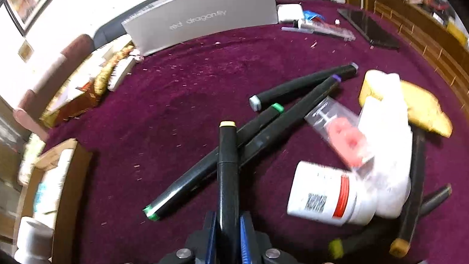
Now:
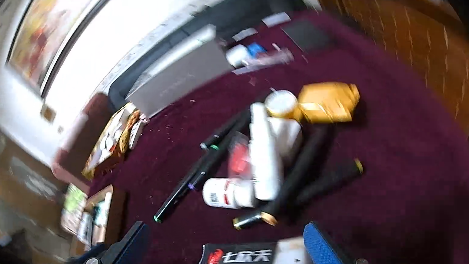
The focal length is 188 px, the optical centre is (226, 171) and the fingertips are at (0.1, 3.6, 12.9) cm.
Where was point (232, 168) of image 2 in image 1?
[340, 154]
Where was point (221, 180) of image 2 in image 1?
[330, 172]
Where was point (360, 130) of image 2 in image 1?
[439, 149]
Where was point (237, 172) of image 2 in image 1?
[350, 163]
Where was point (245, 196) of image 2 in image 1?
[366, 207]
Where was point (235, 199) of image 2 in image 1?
[353, 210]
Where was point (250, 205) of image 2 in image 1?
[365, 221]
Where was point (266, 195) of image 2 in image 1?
[392, 211]
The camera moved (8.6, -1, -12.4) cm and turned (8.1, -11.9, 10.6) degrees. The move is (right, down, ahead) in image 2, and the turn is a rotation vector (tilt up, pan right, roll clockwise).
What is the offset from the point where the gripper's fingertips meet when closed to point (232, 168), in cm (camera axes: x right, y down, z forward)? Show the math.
Match in image 1: (340, 154)
Lens distortion: large, but it has little effect on this depth
With the camera's turn undone = (340, 154) rotated by (-8.1, 11.9, -10.6) degrees = (396, 152)
Disparity in x = 396 - 232 = 164 px
Pixels from centre = 396 - 226 = 170 px
Depth = (focal length * move right - pixels from centre * move ahead) / disparity = (188 * 8.6 - 170 * (-12.4)) / 164 = (1616.8 - (-2108)) / 164 = 3724.8 / 164 = 22.7 cm
Right of the camera = (x - centre x) * depth / focal length = (232 - 226) * 22.7 / 188 = 0.7 cm
Down from the camera = (y - centre y) * depth / focal length = (168 - 171) * 22.7 / 188 = -0.4 cm
Offset = (right, down, depth) - fingertips = (0.7, -0.4, 22.7) - (0.1, 3.6, 12.9) = (0.6, -4.0, 9.8) cm
Is that point where the fingertips would close? no
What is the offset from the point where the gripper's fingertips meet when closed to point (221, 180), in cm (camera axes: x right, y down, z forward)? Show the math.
Match in image 1: (330, 172)
Lens distortion: large, but it has little effect on this depth
With the camera's turn undone = (330, 172) rotated by (-8.1, 11.9, -10.6) degrees = (390, 175)
Disparity in x = 390 - 221 = 169 px
Pixels from centre = 390 - 226 = 164 px
Depth = (focal length * move right - pixels from centre * move ahead) / disparity = (188 * 8.6 - 164 * (-12.4)) / 169 = (1616.8 - (-2033.6)) / 169 = 3650.4 / 169 = 21.6 cm
Right of the camera = (x - centre x) * depth / focal length = (221 - 226) * 21.6 / 188 = -0.6 cm
Down from the camera = (y - centre y) * depth / focal length = (180 - 171) * 21.6 / 188 = 1.0 cm
Offset = (right, down, depth) - fingertips = (-0.6, 1.0, 21.6) - (0.1, 3.6, 12.9) = (-0.7, -2.6, 8.7) cm
Is that point where the fingertips would close? no
